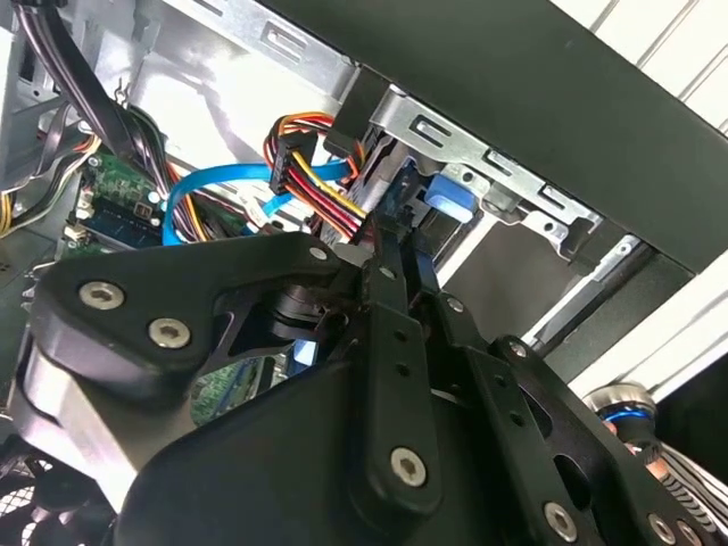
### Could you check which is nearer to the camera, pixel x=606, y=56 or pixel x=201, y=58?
pixel x=606, y=56

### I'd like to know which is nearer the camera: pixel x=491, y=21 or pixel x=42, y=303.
pixel x=42, y=303

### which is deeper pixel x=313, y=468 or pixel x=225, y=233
pixel x=225, y=233

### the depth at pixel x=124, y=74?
~226 millimeters

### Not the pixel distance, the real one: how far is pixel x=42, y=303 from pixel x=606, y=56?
~136 millimeters

